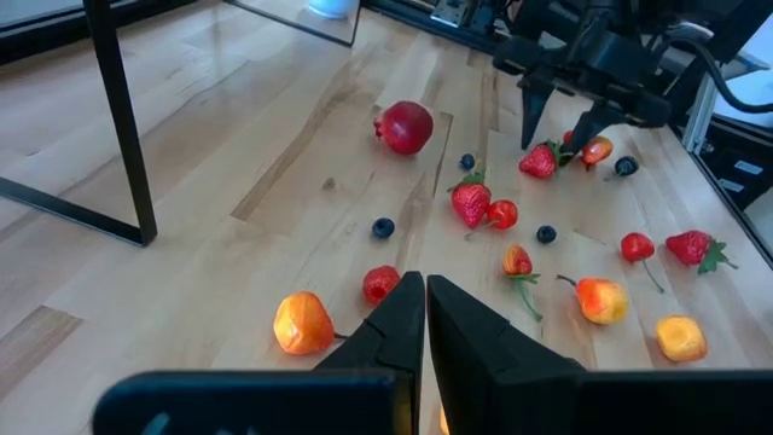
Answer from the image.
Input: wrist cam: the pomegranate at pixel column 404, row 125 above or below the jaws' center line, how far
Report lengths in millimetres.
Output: 15 up
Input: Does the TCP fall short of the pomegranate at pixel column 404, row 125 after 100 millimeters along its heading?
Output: Yep.
